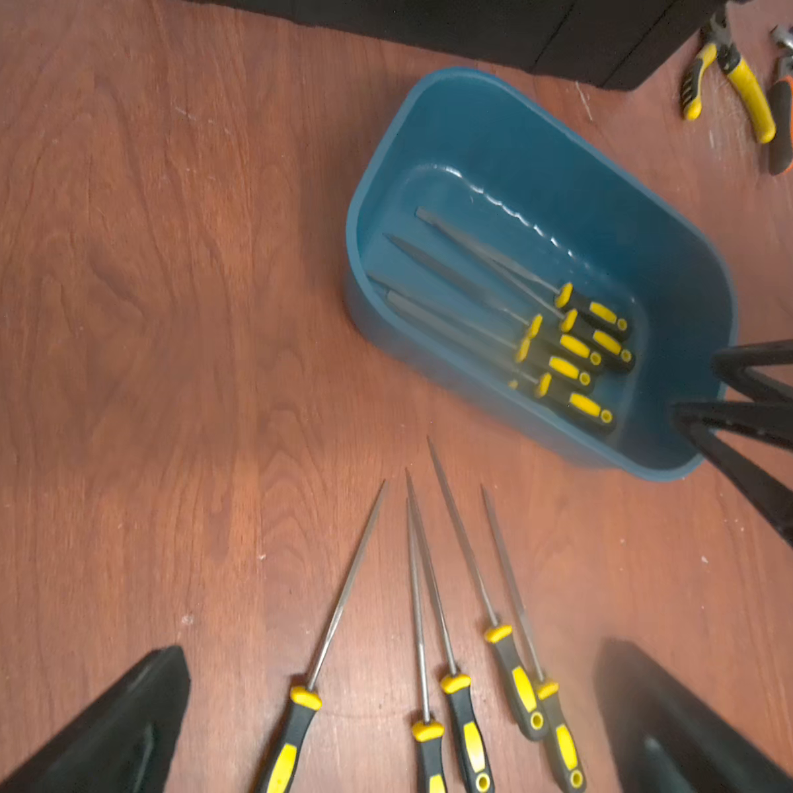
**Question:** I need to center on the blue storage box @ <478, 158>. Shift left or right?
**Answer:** right

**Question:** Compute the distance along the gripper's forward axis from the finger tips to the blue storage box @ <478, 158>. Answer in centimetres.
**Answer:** about 28.0 cm

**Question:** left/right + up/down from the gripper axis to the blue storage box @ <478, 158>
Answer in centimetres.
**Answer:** 5.5 cm to the right, then 9.1 cm up

